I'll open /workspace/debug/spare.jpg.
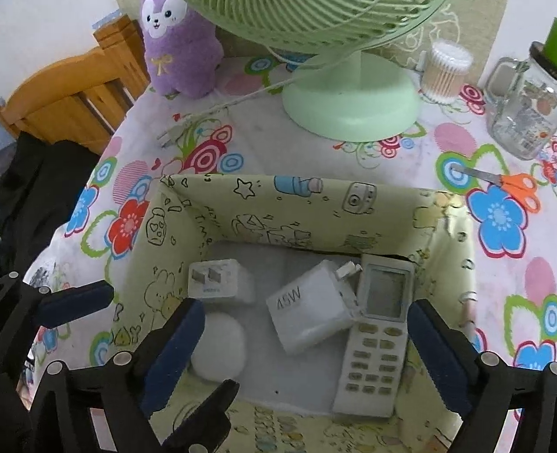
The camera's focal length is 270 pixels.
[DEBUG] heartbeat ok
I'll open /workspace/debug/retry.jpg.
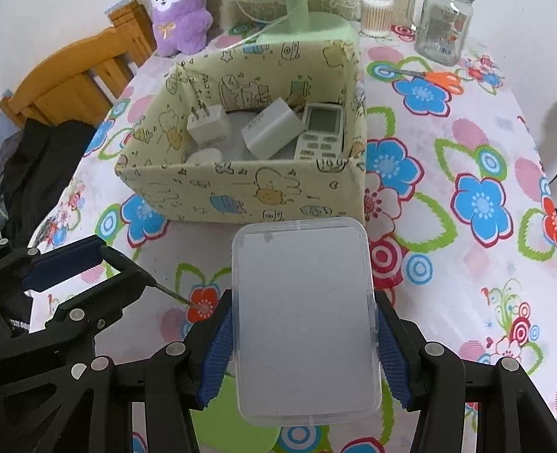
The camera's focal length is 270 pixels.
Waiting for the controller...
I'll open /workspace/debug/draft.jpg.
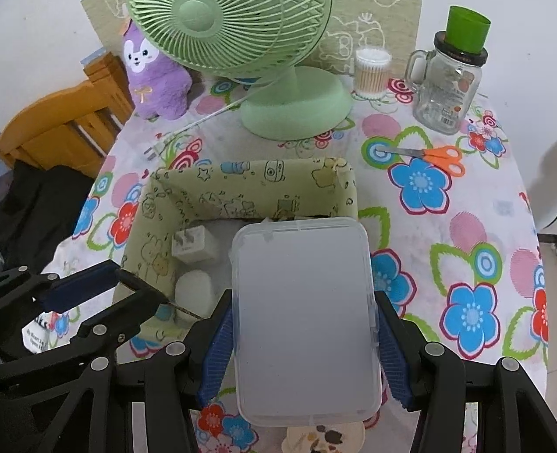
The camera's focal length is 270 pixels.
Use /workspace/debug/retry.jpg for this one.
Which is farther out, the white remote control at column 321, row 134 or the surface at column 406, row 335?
Probably the white remote control at column 321, row 134.
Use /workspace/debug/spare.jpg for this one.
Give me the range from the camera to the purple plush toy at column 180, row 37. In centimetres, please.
The camera is 26.9 cm from the purple plush toy at column 180, row 37.
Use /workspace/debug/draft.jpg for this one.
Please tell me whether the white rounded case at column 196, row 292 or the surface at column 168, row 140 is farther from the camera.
It would be the surface at column 168, row 140.
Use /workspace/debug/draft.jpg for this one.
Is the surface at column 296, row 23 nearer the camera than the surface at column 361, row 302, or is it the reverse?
Pretty sure it's the surface at column 361, row 302.
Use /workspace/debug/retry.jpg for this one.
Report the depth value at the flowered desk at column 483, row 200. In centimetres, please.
It's roughly 22.1 cm from the lens.
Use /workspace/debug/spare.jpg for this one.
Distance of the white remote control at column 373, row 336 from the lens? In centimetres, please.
Around 16.8 cm.
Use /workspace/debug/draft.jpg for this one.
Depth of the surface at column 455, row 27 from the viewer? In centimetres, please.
The depth is 19.1 cm.
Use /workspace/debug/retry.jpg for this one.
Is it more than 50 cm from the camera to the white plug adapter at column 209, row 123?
No.
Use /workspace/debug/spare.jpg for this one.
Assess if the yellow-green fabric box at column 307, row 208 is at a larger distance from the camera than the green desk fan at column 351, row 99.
No.
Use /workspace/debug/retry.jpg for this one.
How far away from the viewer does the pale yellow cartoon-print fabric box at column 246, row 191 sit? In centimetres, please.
Depth: 18.5 cm.
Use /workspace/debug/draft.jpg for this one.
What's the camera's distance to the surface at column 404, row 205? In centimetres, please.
Roughly 28.8 cm from the viewpoint.
